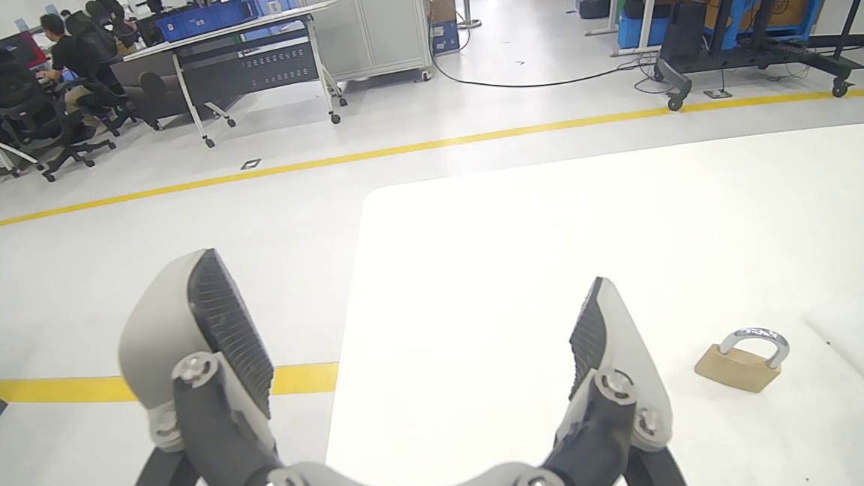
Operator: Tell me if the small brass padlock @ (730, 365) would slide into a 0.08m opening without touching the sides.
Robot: Yep
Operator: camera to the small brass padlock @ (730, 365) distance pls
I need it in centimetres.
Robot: ~25.2cm
